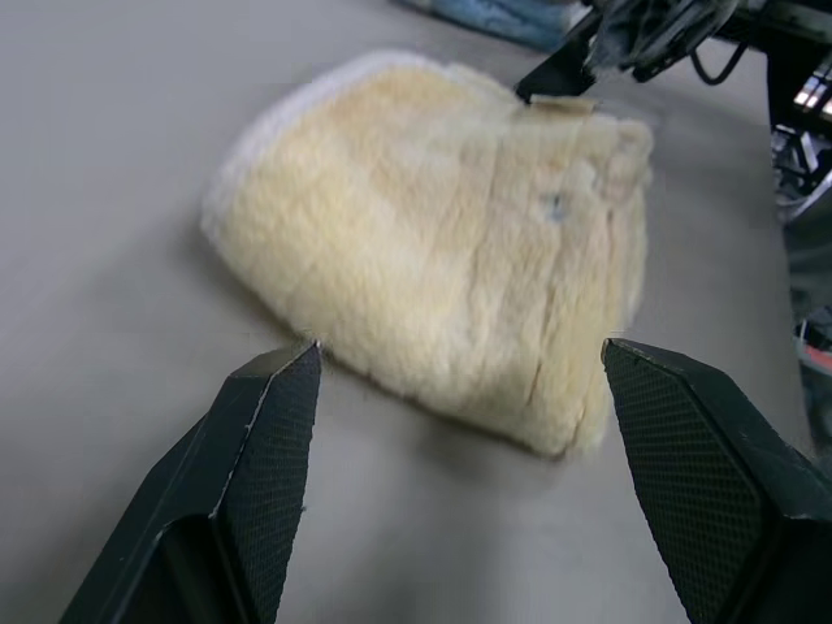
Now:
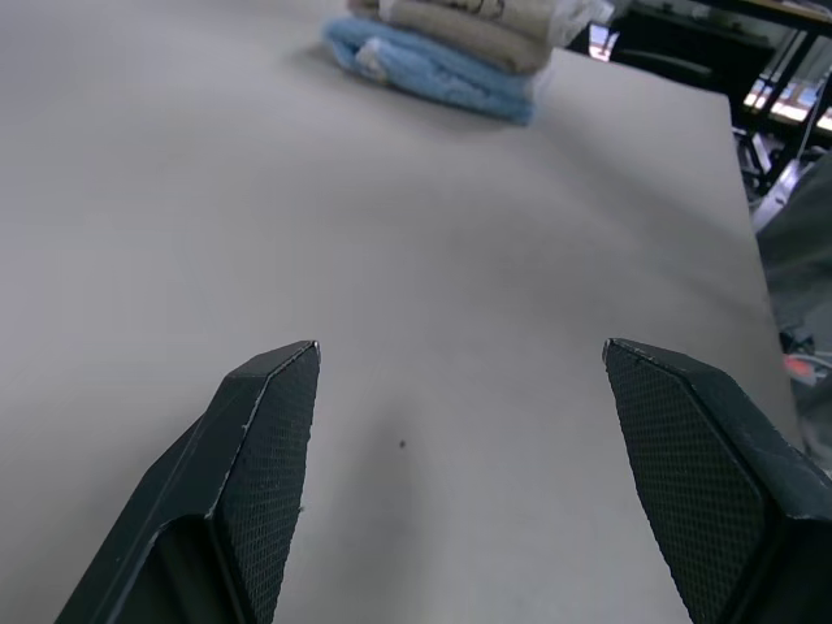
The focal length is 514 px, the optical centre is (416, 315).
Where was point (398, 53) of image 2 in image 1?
out of view
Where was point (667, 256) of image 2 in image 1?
[682, 159]
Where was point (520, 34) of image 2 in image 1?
out of view
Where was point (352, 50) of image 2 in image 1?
out of view
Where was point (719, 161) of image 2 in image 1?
[748, 102]
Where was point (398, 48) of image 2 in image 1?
out of view
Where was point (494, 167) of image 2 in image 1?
hidden
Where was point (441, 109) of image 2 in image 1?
[479, 36]
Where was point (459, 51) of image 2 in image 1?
out of view
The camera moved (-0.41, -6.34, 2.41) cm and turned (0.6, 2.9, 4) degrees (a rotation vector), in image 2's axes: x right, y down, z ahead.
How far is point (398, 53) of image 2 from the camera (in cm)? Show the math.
Same point in image 1: out of view, so can't triangulate
Depth ≈ 36.4 cm
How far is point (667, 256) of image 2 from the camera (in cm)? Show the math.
Same point in image 1: (682, 159)
Lens distortion: small
With the camera's turn undone = (682, 159) rotated by (-0.6, -2.9, -4) degrees = (638, 152)
Shift in y = 152 − 256 = -104 px
Pixels from centre = 152 − 315 = -163 px
Depth = (focal length × move down − pixels from centre × move ahead) / shift = (514 × (-6.34) − (-163) × 2.41) / (-104) = (-3258.76 − (-392.83)) / (-104) = -2865.93 / (-104) = 27.6 cm
